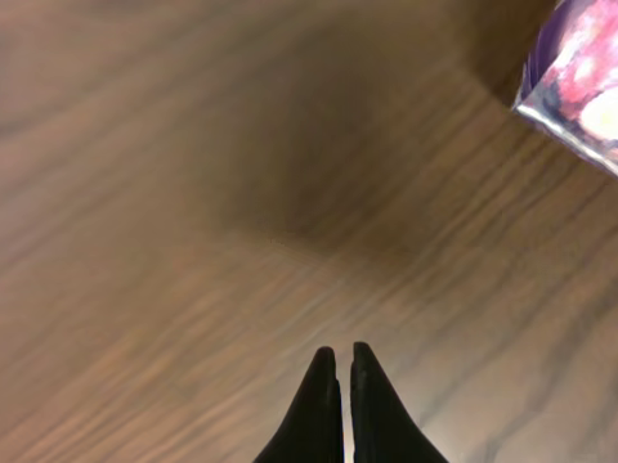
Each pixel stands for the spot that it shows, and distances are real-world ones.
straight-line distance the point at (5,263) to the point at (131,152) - 3.1 in
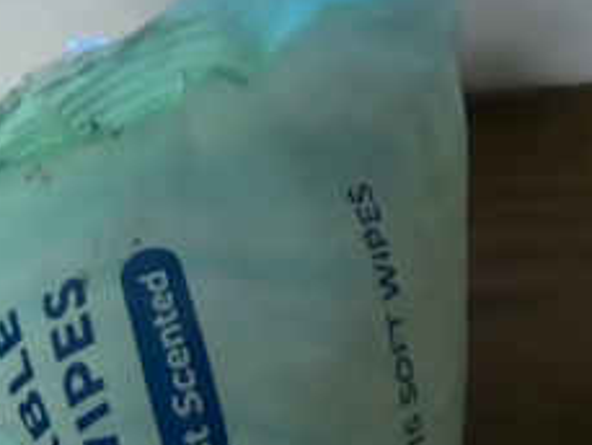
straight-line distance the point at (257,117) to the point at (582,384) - 6.3 in
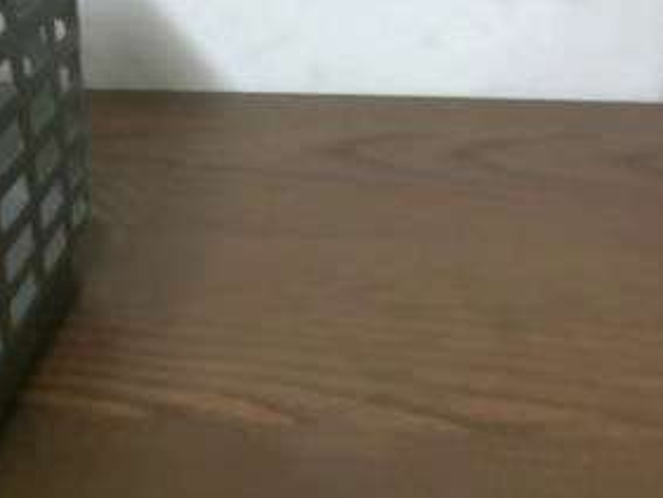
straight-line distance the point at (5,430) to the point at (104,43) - 14.2 in
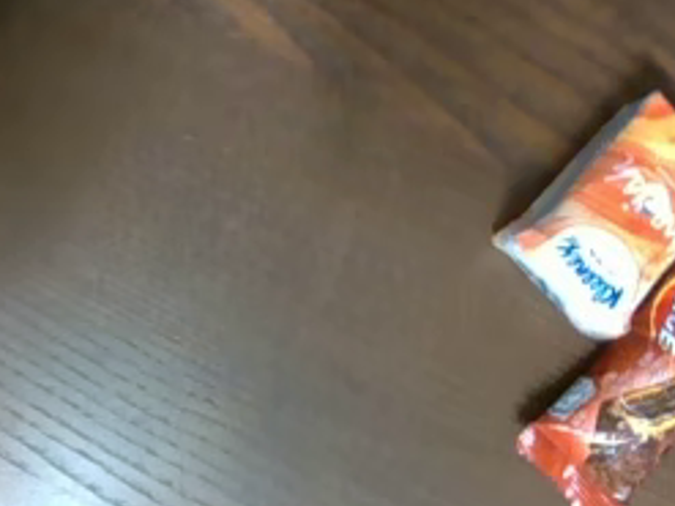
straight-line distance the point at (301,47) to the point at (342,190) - 2.2 in
